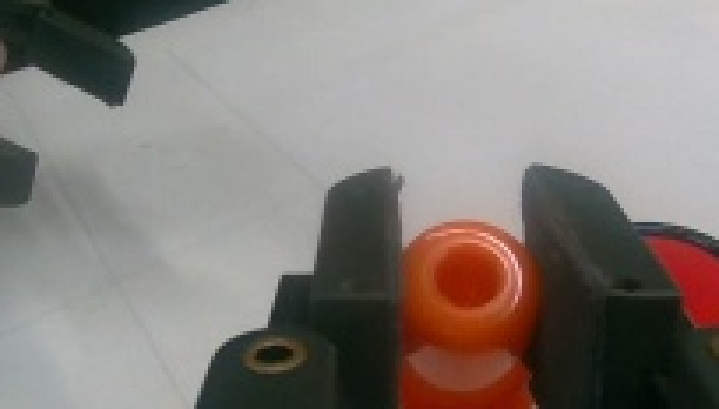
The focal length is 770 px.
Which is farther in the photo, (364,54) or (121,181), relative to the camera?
(364,54)

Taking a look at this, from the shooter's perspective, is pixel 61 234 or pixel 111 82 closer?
pixel 111 82

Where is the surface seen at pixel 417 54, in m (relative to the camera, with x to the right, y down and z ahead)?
(0.033, -0.083, 0.423)

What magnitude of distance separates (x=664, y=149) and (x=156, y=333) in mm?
214

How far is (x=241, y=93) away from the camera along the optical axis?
41.6cm

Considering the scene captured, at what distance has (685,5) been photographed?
0.420m

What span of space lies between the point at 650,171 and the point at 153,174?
222 millimetres

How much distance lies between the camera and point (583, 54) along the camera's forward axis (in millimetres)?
394

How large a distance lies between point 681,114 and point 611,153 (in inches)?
1.70

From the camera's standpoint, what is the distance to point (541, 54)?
401 millimetres

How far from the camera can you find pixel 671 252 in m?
0.247

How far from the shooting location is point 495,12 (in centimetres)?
45.0

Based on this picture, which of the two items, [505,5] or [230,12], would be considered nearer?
[505,5]

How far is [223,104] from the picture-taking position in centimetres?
40.9

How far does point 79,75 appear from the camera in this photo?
1.003ft

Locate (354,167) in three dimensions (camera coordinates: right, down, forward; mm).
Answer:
(-2, -17, 343)

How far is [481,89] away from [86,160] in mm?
198

